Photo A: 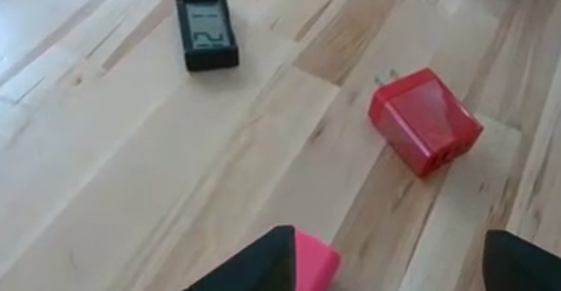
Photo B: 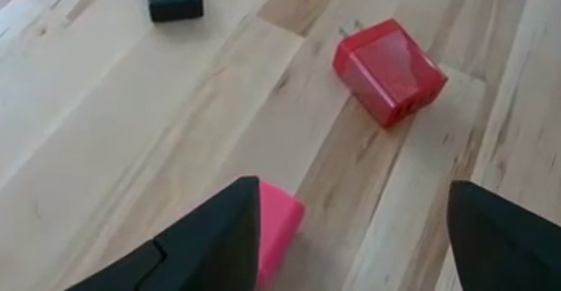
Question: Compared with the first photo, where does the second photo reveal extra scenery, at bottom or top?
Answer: Bottom

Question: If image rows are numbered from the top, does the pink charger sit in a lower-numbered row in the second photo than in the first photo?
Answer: Yes

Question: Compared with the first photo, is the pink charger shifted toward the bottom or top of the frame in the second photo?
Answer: Top

